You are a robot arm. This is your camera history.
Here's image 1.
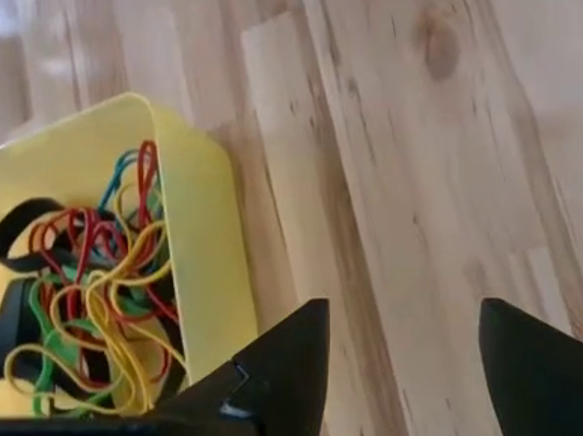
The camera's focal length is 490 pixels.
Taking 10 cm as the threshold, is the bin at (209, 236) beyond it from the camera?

Yep

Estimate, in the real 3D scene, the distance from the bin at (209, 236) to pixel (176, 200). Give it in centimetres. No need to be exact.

3 cm

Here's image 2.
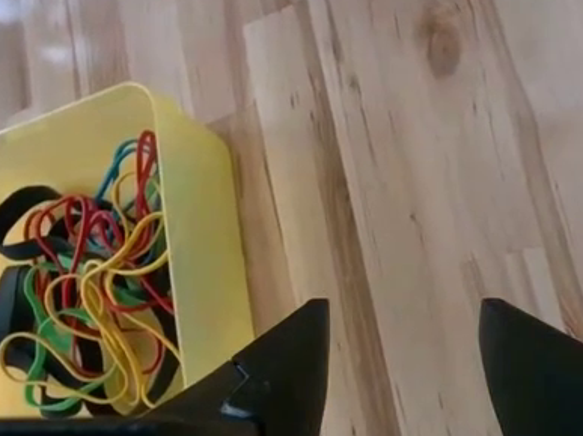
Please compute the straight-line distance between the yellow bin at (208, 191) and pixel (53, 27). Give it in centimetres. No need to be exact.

21 cm

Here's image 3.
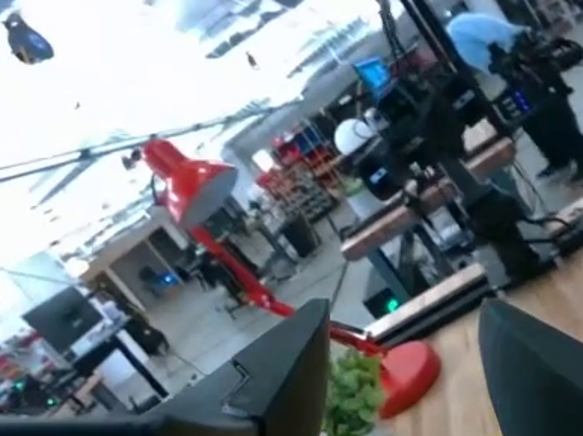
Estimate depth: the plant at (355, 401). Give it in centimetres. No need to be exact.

58 cm

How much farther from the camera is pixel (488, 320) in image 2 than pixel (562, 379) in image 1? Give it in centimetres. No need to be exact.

3 cm

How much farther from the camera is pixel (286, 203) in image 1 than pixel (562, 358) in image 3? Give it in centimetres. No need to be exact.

21 cm

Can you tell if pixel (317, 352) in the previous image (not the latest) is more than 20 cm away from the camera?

Nope

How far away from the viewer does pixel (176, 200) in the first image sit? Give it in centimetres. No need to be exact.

24 cm

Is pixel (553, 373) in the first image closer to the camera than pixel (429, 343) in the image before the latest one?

Yep

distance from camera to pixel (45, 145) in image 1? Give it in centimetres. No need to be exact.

29 cm

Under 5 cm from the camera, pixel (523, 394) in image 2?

Nope

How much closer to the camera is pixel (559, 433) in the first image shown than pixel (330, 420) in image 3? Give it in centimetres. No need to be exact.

51 cm

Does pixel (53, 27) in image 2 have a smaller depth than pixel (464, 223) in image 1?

Nope

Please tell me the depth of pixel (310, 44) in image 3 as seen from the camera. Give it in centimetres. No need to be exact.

477 cm

